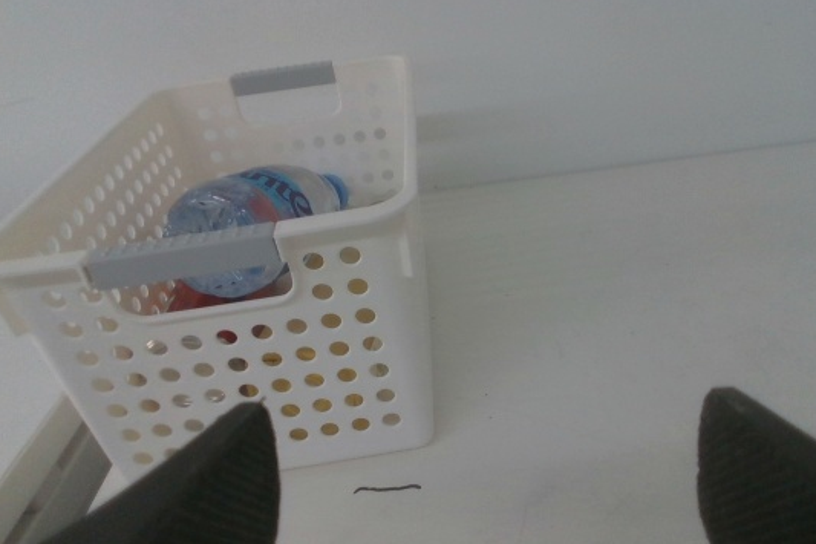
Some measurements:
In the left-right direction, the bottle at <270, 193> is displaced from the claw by 112 millimetres to the left.
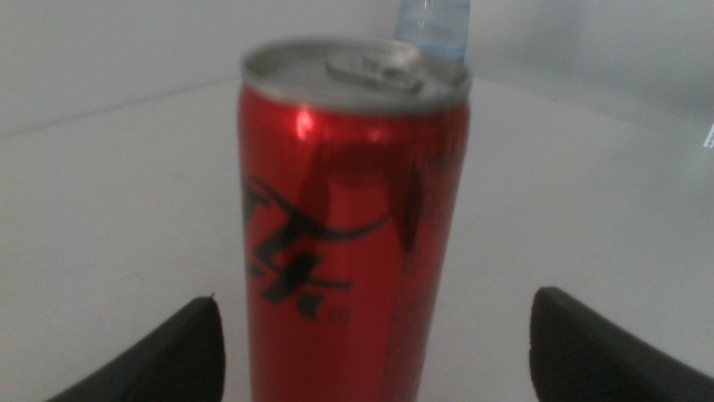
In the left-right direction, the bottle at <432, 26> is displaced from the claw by 58 millimetres to the right.
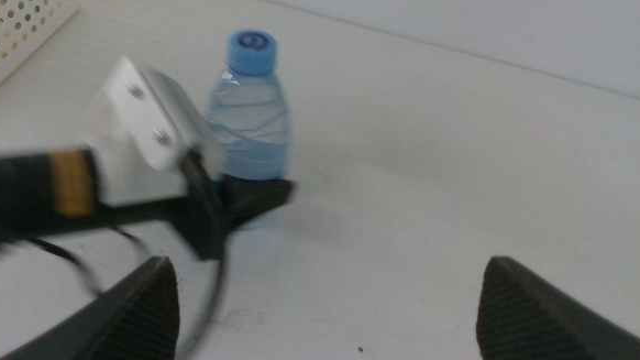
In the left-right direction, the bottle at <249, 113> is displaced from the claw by 42 millimetres to the left.
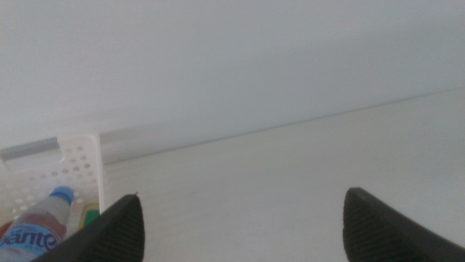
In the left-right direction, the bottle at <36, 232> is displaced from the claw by 232 millimetres to the left.
